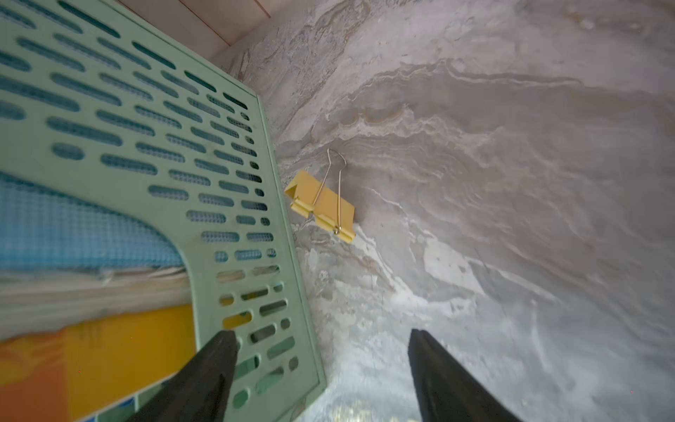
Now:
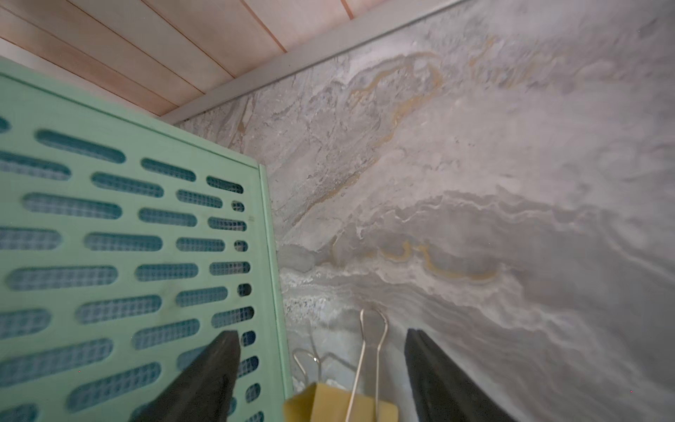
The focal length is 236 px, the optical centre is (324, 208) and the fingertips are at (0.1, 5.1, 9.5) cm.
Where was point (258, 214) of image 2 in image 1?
[259, 125]
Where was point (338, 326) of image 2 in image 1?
[317, 177]
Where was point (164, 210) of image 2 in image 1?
[200, 102]
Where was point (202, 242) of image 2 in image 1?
[225, 128]
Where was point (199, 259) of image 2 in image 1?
[224, 137]
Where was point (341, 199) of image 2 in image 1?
[315, 101]
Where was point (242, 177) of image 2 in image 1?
[246, 99]
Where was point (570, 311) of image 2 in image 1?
[434, 115]
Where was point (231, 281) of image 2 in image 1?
[245, 157]
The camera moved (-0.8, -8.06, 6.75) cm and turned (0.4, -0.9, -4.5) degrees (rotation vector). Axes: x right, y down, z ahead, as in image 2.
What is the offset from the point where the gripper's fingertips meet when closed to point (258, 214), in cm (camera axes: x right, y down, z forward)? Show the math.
Same point in image 1: (259, 125)
Lens distortion: small, but non-square pixels can throw off triangulation
Depth: about 16.0 cm
Right of the camera = (x - centre x) * depth / focal length = (258 - 324) * 16.0 / 236 = -4.5 cm
Down from the camera = (y - centre y) * depth / focal length = (214 - 208) * 16.0 / 236 = 0.4 cm
From the fingertips = (right, down, depth) - fingertips = (-4.5, 0.4, 16.0) - (0.1, 5.1, 9.5) = (-4.6, -4.7, 6.5) cm
Between the fingers? no
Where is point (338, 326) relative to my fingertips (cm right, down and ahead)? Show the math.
Same point in image 1: (317, 177)
Lens distortion: small, but non-square pixels can throw off triangulation
Depth: about 12.7 cm
Right of the camera: about 0.7 cm
Down from the camera: about 5.9 cm
From the fingertips = (right, down, depth) - fingertips = (0.7, 5.9, 12.7) - (0.1, 5.1, 9.5) = (0.6, 0.8, 3.2) cm
Between the fingers? no
